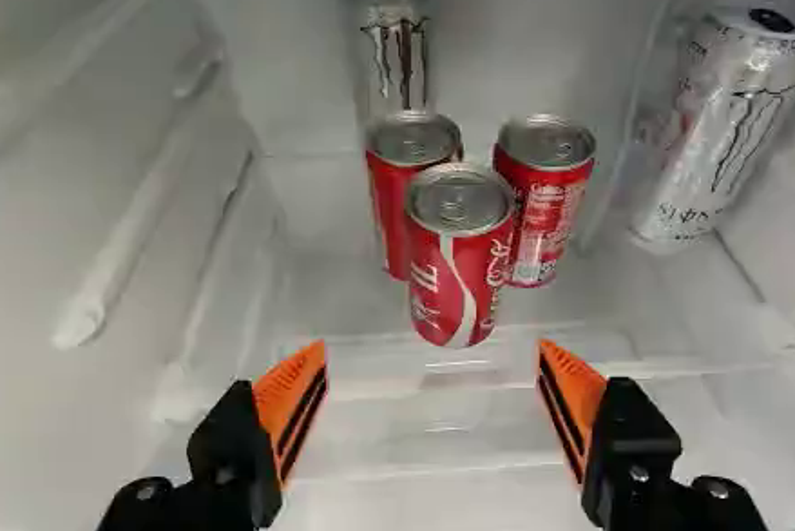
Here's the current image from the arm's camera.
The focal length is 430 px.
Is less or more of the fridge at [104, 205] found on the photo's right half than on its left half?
Less
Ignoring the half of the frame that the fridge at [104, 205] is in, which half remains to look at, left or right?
Right
